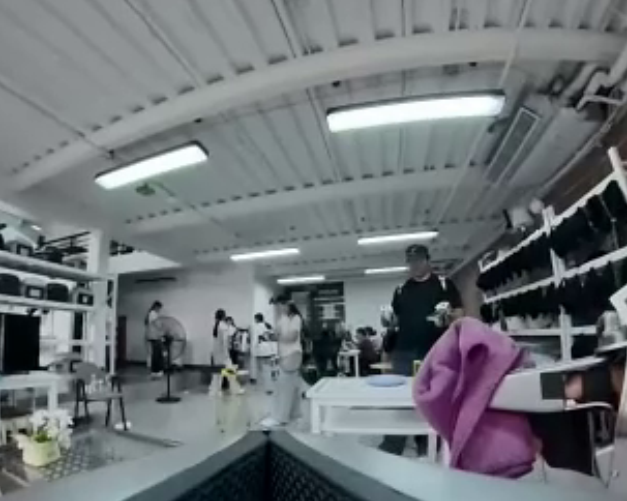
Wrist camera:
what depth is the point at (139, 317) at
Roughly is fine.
208 inches
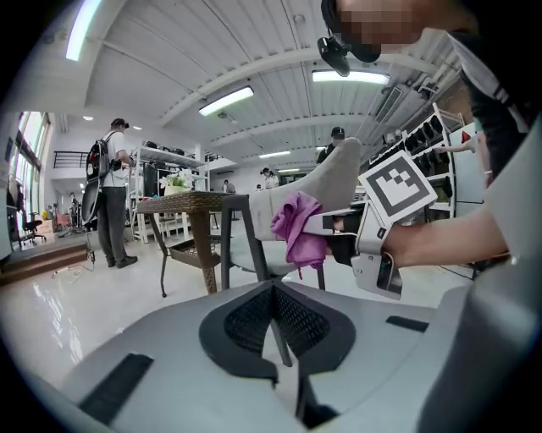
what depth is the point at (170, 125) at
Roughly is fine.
99 inches
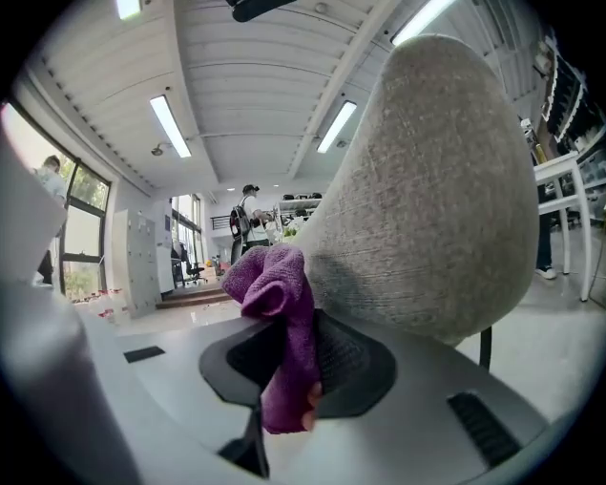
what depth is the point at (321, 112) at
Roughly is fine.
72 inches
